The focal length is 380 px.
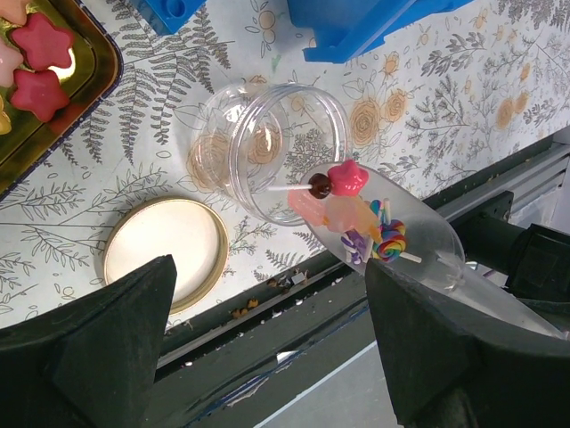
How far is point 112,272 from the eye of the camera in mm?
237

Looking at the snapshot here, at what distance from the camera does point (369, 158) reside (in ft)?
1.170

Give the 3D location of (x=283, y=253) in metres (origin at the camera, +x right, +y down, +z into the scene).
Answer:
(-0.001, 0.034, 0.329)

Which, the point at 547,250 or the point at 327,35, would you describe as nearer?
the point at 327,35

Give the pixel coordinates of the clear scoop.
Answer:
[420, 244]

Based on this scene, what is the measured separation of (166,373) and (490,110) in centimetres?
45.2

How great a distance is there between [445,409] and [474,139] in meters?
0.447

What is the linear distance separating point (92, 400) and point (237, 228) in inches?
8.33

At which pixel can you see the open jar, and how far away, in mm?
(268, 134), 279 mm

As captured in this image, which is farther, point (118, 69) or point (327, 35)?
point (327, 35)

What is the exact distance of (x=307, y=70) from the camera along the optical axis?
0.282 m

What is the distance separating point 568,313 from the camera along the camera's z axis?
0.792ft

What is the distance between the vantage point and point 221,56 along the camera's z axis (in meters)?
0.239

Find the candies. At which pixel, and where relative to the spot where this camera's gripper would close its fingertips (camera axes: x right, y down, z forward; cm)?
(351,214), offset (4.6, -2.0, 8.1)

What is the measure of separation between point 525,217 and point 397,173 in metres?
0.381

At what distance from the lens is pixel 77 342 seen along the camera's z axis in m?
0.074

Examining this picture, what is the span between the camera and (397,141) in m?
0.374

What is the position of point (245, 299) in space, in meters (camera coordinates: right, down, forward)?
(-0.036, 0.076, 0.341)

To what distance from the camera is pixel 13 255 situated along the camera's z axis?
202 mm

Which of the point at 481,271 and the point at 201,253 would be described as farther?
the point at 481,271

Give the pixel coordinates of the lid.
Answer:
[162,251]
